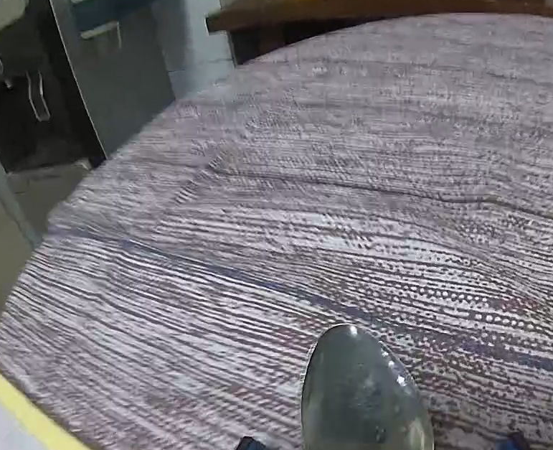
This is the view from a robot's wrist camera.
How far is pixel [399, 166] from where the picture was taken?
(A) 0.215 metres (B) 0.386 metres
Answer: A
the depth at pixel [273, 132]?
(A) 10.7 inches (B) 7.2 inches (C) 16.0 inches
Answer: A
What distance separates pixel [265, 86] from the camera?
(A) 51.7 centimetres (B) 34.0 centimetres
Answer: B
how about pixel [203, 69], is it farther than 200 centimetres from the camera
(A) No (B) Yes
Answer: A
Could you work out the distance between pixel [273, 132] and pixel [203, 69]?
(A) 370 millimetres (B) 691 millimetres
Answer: B
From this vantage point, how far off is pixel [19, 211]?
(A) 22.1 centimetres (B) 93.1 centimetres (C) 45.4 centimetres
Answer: B
